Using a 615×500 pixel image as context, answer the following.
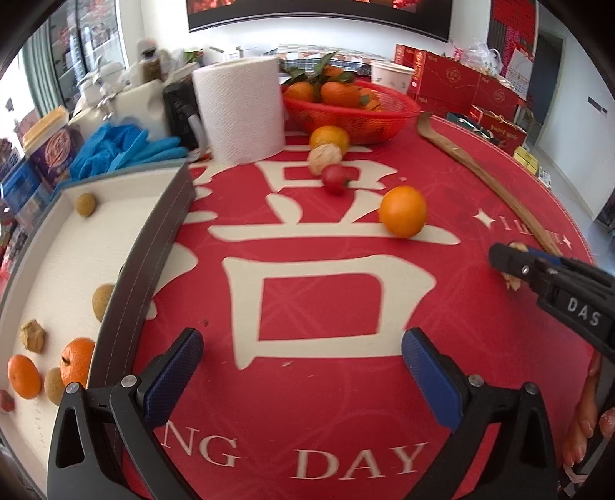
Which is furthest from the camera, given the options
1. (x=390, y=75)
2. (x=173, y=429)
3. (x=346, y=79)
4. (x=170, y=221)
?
(x=390, y=75)

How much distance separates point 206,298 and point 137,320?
0.156ft

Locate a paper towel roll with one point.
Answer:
(240,108)

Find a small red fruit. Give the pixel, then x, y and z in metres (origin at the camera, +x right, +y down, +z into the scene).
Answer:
[335, 178], at (0.025, -0.063, 0.167)

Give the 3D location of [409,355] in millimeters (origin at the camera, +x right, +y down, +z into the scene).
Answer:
(52, 45, 98)

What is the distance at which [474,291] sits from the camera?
130mm

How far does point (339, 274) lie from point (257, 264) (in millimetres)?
50

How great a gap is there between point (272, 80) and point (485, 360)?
0.26m

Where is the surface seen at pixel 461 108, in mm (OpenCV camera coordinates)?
(957, -925, 945)

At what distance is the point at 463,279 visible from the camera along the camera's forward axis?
13.6cm

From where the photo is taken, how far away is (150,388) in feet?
0.20

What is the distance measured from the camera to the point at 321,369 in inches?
4.27

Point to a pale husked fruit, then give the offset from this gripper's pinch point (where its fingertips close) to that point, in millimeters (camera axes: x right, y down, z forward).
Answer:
(325, 159), offset (19, -118, 46)

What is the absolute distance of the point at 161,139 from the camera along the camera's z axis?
0.20 metres

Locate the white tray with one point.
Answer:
(77, 246)

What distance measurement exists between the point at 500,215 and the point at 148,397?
0.982 feet

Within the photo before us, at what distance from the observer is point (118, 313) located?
9.5cm

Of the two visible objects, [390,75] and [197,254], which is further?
[390,75]

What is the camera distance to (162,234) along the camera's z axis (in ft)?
0.45

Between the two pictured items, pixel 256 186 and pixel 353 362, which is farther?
pixel 256 186

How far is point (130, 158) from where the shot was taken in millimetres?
181
